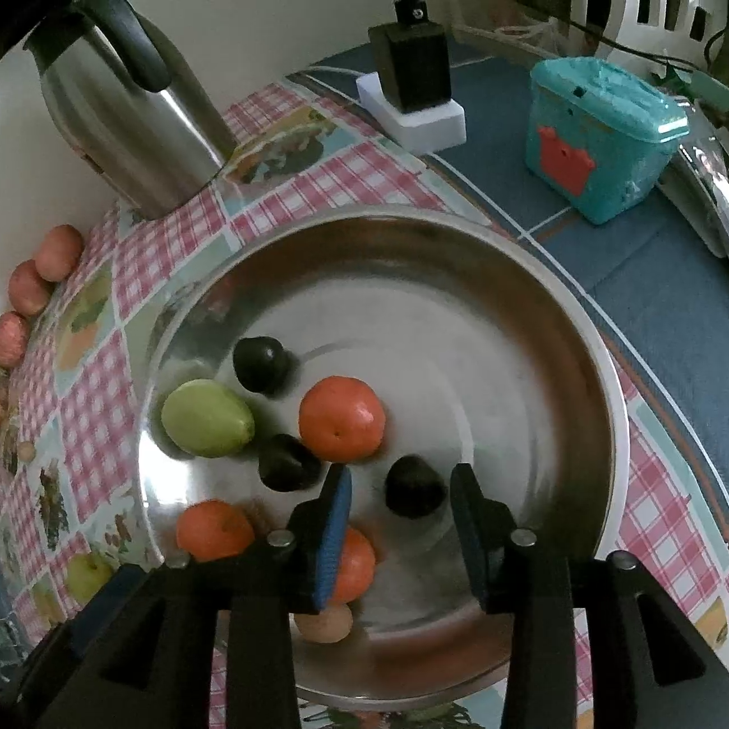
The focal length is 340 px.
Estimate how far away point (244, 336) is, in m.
0.18
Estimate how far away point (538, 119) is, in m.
0.14
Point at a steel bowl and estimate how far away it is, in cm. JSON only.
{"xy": [557, 314], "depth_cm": 13.1}
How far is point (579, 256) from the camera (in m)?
0.17
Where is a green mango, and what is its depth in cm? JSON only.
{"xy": [207, 418], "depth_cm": 14.3}
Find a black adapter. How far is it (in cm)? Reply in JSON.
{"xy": [416, 96], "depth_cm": 16.8}
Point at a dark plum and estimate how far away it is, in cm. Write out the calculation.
Pixel: (415, 487)
Edges: (391, 511), (433, 467)
Span in the image = sqrt((433 - 391)^2 + (511 - 467)^2) = 61 px
True span ≈ 2.6 cm
Distance from the camera = focal length * true span / span in the image = 340 * 2.6 / 61 = 14.5 cm
